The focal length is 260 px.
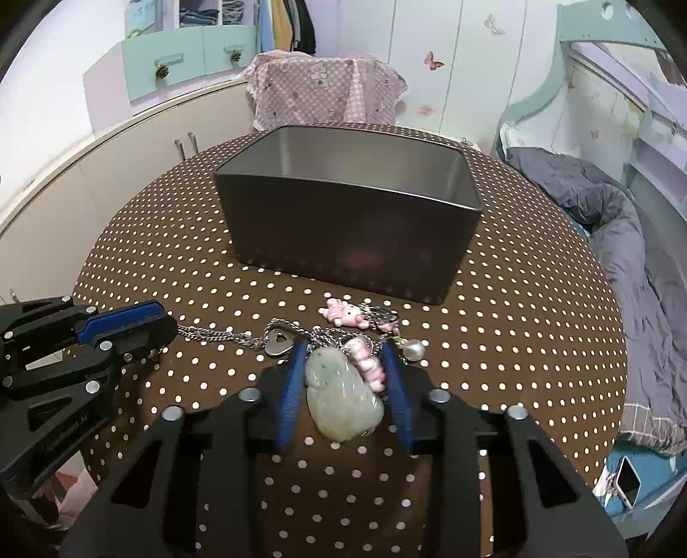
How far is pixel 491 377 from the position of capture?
120 mm

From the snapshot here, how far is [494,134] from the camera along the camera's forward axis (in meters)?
1.307

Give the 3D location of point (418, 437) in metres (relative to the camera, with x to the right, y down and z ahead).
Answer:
(0.021, 0.043, 0.061)

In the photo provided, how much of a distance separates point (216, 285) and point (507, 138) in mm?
1678

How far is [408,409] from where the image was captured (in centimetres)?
7.2

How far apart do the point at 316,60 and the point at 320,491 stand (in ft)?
3.901

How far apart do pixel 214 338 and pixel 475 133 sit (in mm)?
1816

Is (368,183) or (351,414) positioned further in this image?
(368,183)

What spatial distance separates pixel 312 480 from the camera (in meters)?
0.089

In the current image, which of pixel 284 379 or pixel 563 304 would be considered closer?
pixel 284 379

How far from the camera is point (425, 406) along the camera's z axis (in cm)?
7.2

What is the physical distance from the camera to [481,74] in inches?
41.66

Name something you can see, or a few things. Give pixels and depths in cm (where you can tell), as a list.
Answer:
- phone (629, 480)
- pale green jade pendant (341, 395): 9.5 cm
- pearl (414, 349): 12.6 cm
- pink figure charm (343, 314): 14.1 cm
- heart charm (278, 341): 13.5 cm

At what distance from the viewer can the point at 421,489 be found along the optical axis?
3.33 inches

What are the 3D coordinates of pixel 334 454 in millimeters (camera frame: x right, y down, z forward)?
(-4, 75, 97)

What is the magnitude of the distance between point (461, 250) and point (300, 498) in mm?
136

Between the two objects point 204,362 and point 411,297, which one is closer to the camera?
point 204,362

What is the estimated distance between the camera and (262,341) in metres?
0.134
